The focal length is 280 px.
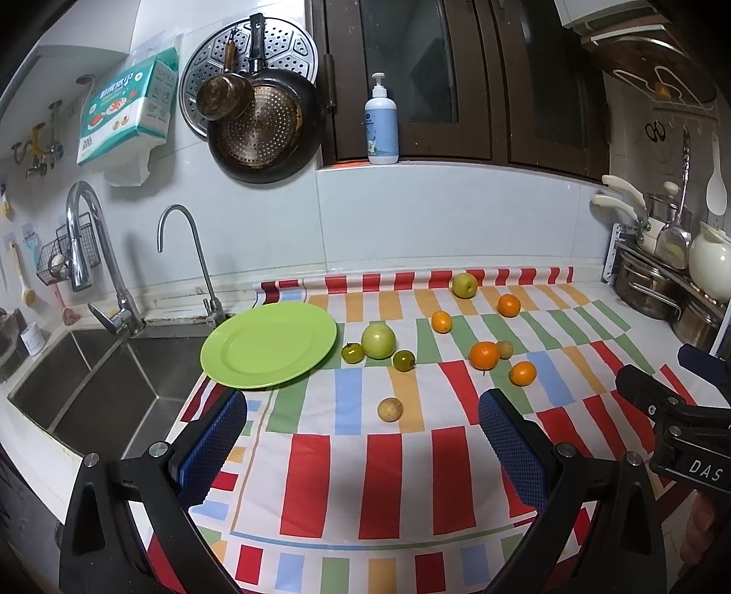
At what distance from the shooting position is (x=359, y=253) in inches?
21.79

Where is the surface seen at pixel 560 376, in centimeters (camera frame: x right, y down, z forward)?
(27.6, 9.1, 31.1)

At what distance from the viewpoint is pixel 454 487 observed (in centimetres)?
21.2

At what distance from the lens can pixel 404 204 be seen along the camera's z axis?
0.50m

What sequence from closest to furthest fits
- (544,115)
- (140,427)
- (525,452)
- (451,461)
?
(525,452) < (451,461) < (544,115) < (140,427)

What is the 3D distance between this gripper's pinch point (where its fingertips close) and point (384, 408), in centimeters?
17.0

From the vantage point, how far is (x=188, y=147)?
42.2 cm

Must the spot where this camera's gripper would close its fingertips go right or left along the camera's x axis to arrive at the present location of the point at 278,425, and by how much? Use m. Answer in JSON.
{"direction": "left", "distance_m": 0.095}

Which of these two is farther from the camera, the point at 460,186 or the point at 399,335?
the point at 460,186

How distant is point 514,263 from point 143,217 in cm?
86.5

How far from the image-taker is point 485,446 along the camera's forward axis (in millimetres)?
246

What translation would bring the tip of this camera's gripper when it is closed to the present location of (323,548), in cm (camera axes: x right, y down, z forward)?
(-3.2, 16.2, 4.0)

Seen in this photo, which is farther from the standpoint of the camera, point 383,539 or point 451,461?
point 451,461

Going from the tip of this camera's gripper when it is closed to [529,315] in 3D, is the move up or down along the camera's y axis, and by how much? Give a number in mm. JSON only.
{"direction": "up", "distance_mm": 27}

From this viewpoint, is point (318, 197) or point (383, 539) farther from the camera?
point (318, 197)

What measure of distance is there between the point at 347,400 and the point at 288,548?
18.7 centimetres

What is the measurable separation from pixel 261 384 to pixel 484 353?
11.25 inches

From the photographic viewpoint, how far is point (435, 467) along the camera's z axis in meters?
0.23

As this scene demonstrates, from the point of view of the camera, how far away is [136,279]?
0.57m

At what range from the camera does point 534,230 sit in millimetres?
516

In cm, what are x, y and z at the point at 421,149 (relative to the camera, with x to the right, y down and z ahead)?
(12.5, -33.6, 50.5)

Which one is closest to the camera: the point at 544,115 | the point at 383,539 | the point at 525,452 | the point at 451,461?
the point at 525,452

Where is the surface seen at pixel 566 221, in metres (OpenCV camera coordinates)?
(0.475, -0.208, 0.500)

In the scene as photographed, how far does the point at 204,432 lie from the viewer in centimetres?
7.3

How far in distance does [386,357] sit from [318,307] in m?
0.16

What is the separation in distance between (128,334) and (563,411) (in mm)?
863

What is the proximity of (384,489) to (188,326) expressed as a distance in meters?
0.52
